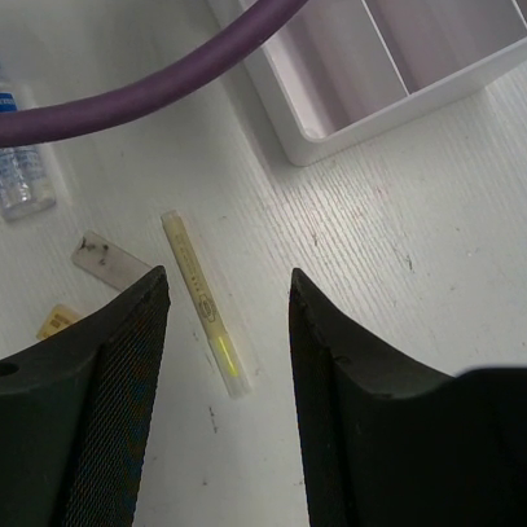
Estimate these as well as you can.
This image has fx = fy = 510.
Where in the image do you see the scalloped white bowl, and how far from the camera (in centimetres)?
scalloped white bowl not visible
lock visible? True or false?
false
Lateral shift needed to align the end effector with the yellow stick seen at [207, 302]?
left by 1.9 cm
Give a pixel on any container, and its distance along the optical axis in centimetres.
[443, 35], 27.1 cm
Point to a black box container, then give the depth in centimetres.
no black box container in view
